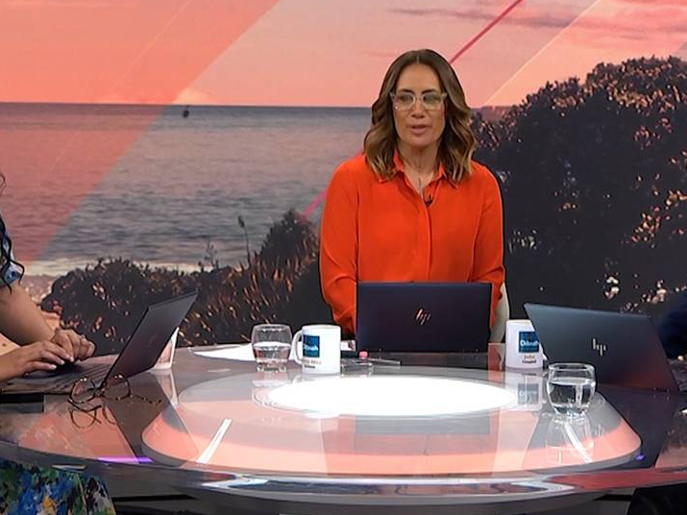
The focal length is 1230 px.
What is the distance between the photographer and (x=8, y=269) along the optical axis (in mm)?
3123

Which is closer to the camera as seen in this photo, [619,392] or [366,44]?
[619,392]

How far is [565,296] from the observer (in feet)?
17.5

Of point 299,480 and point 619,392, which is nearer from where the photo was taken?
point 299,480

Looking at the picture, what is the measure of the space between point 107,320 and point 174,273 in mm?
346

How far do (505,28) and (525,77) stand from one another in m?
0.23

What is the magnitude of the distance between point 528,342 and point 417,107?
44.7 inches

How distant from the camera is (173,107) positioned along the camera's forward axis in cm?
530

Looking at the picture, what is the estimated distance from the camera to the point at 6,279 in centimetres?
311

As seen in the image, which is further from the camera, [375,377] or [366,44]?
[366,44]

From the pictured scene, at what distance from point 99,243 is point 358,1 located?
4.96 feet

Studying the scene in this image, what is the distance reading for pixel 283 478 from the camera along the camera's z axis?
170 cm

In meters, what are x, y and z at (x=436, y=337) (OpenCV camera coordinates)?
(0.23, 0.20, 3.01)

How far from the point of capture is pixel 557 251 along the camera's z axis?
5289 millimetres

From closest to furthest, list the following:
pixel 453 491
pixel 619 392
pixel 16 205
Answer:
1. pixel 453 491
2. pixel 619 392
3. pixel 16 205

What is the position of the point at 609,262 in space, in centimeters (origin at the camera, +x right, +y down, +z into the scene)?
(115, 2, 526)

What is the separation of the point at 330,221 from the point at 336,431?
182 centimetres

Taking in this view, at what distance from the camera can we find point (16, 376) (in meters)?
2.64

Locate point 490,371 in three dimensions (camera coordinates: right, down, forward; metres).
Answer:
(0.33, 0.25, 2.72)

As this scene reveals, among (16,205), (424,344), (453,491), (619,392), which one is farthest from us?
(16,205)

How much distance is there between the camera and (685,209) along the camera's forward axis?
516 centimetres

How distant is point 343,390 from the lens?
2.45 meters

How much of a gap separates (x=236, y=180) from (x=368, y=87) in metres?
0.70
